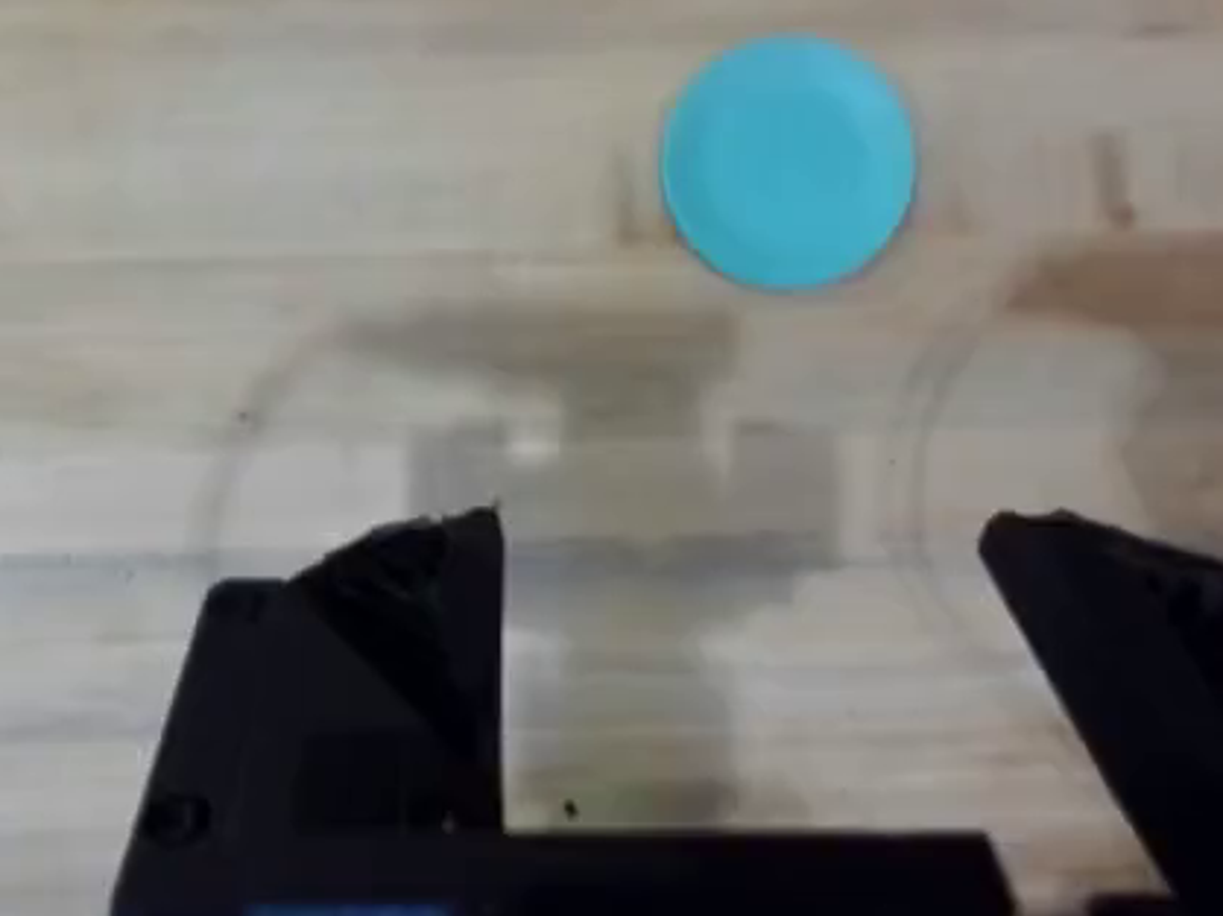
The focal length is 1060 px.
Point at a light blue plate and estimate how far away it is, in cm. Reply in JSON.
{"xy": [788, 141], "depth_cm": 48.7}
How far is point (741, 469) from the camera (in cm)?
49.9
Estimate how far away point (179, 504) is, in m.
0.502
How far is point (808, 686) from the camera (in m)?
0.505
